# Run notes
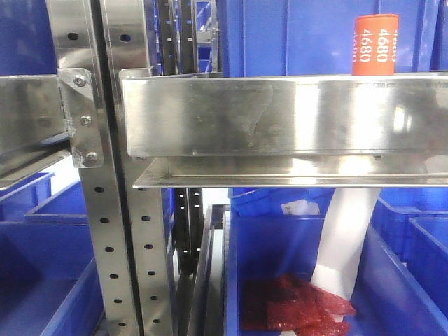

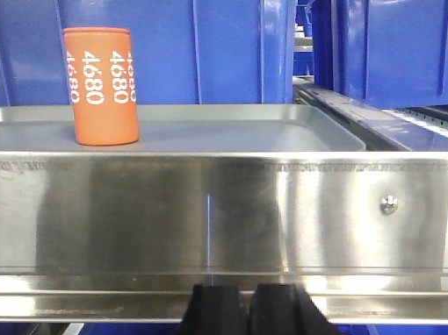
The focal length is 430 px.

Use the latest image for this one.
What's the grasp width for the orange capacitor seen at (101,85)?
~4.3 centimetres
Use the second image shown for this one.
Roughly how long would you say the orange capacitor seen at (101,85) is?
~7.9 centimetres
